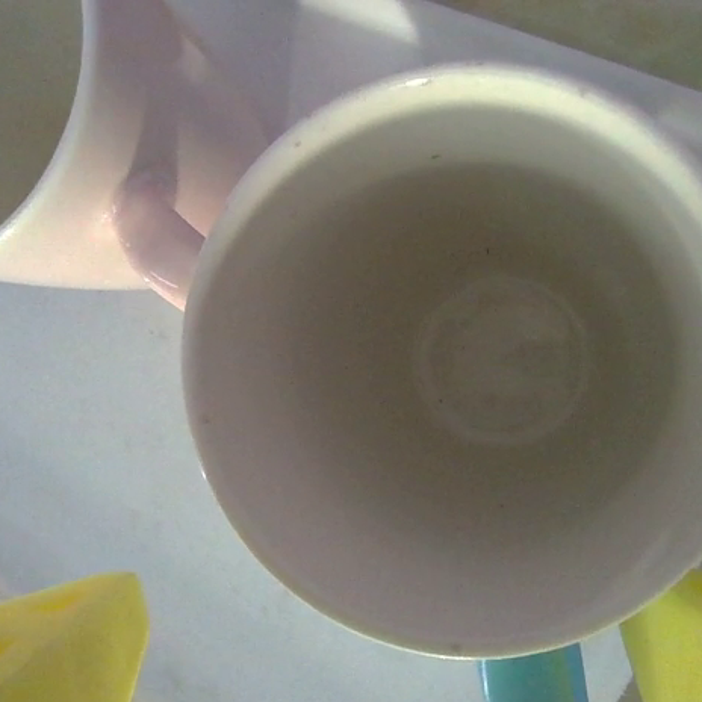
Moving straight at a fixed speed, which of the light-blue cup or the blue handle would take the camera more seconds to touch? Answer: the light-blue cup
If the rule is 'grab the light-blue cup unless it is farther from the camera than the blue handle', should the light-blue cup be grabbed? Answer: no
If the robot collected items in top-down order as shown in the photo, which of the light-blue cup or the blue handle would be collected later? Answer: the blue handle
